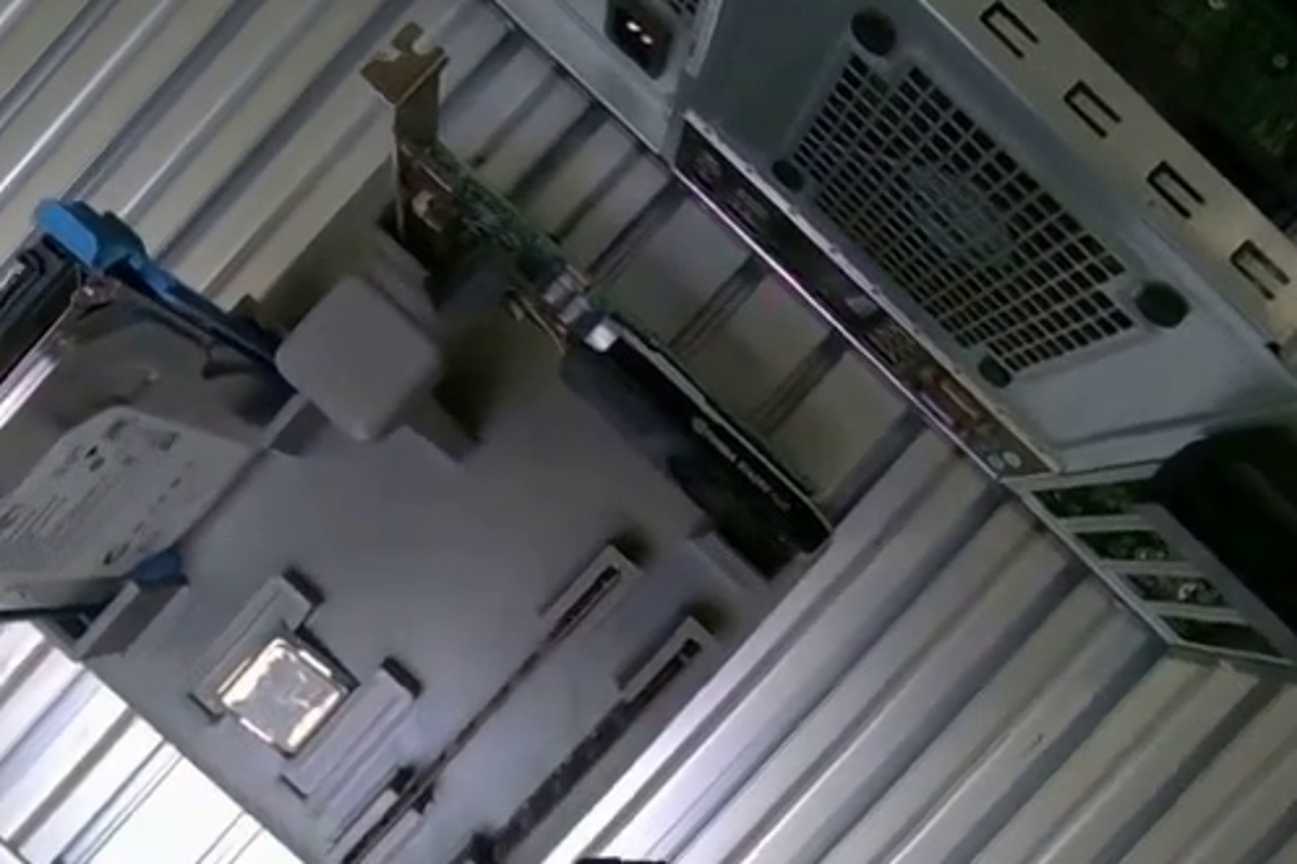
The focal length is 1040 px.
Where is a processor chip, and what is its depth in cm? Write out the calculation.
Pixel: (285, 690)
Endpoints: (252, 730), (314, 653)
Size in the image = √((314 − 252)² + (730 − 653)²) = 99 px
Actual size ≈ 3.5 cm
Distance from the camera = focal length × actual size / size in the image = 1040 × 3.5 / 99 = 36.8 cm
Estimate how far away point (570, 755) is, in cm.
36.4
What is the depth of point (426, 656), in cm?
36.4
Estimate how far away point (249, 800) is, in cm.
36.7
